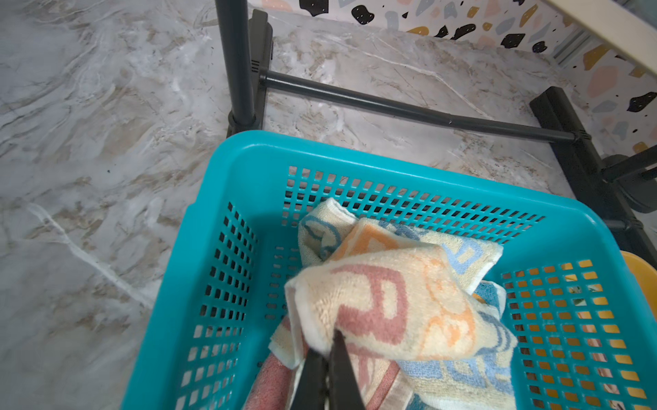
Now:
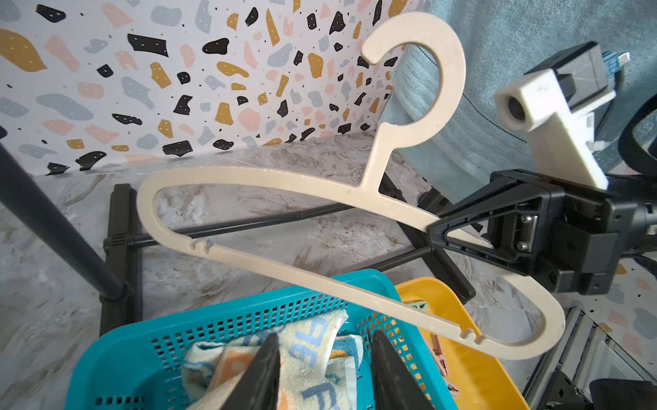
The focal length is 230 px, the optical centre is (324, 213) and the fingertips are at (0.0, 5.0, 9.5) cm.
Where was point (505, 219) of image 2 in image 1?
out of view
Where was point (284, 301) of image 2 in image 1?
[454, 192]
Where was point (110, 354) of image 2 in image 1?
[248, 157]
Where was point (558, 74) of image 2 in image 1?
out of view
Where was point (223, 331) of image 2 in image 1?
[361, 200]
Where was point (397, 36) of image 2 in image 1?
out of view
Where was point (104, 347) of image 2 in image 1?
[245, 144]
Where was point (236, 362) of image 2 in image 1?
[374, 240]
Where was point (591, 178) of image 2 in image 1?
out of view
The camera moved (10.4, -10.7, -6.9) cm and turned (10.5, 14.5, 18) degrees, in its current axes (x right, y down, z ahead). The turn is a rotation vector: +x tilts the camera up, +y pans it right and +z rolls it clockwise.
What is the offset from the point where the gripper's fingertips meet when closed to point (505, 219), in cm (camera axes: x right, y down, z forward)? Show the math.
Same point in image 1: out of view, so can't triangulate
Depth by eye ≈ 17.8 cm
Right of the camera = (x − centre x) × depth ÷ focal length = (505 − 324) × 17.8 ÷ 230 = 14.0 cm
Down from the camera = (y − centre y) × depth ÷ focal length = (219 − 213) × 17.8 ÷ 230 = 0.5 cm
Offset = (right, down, depth) − fingertips = (14.0, 0.5, 17.8) − (0.0, 5.0, 9.5) = (14.0, -4.5, 8.3) cm
Between the fingers? no
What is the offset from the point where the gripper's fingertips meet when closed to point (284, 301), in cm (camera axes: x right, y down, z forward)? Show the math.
Same point in image 1: (454, 192)
Lens distortion: small
Without the rotation = (454, 192) rotated by (-10.5, -14.5, -18) degrees = (380, 207)
Shift in x = 380 − 284 = 96 px
Pixels from centre = 380 − 324 = 56 px
Depth = (focal length × move right − pixels from centre × move ahead) ÷ shift = (230 × 10.4 − 56 × (-6.9)) ÷ 96 = (2392 − (-386.4)) ÷ 96 = 2778.4 ÷ 96 = 28.9 cm
Right of the camera ≈ -5.0 cm
Down from the camera ≈ 10.4 cm
Offset = (right, down, depth) − fingertips = (-5.0, 10.4, 28.9) − (0.0, 5.0, 9.5) = (-5.0, 5.4, 19.4) cm
Between the fingers? no
